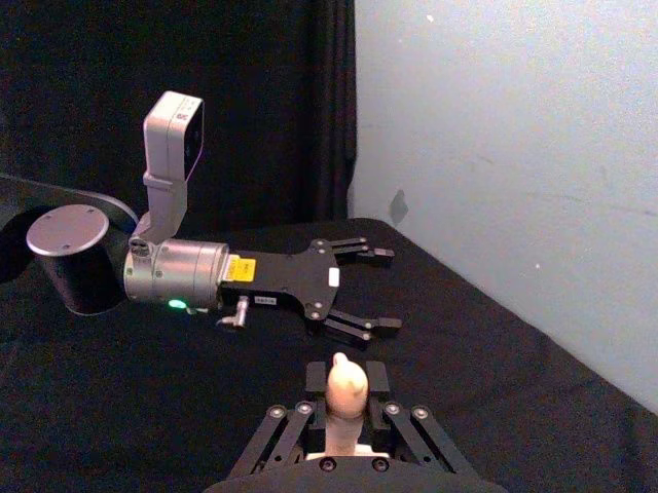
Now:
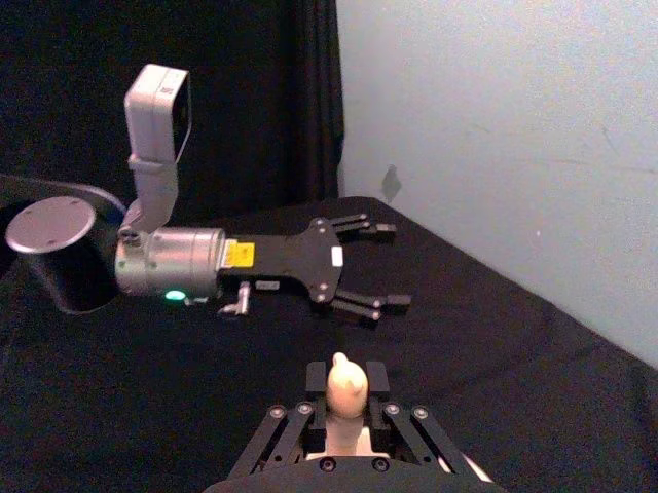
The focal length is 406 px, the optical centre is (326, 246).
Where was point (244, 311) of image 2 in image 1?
[241, 324]
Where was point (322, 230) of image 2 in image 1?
[321, 251]
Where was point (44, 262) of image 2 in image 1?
[58, 265]
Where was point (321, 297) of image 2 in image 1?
[315, 315]
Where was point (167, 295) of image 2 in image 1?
[170, 303]
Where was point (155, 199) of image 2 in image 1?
[165, 213]
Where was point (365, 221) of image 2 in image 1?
[364, 244]
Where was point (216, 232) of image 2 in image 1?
[220, 247]
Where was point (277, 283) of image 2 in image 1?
[274, 300]
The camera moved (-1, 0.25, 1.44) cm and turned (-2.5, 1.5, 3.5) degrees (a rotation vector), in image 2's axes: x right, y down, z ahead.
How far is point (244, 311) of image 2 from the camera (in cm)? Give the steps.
In image 1: (241, 324)
Lens distortion: small
Without the rotation = (241, 324) rotated by (2.5, -1.5, -3.5) degrees = (235, 312)
Disparity in x = 235 − 244 = -9 px, too small to triangulate
Depth by eye ≈ 29.6 cm
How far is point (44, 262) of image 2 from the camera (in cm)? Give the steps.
In image 1: (58, 265)
Lens distortion: small
Without the rotation = (58, 265) rotated by (2.5, -1.5, -3.5) degrees = (44, 264)
Disparity in y = 264 − 262 = 2 px, too small to triangulate
Depth by eye ≈ 27.4 cm
